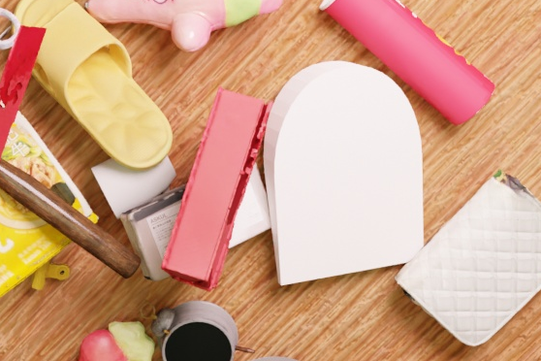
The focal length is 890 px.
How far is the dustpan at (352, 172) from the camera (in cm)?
110.0
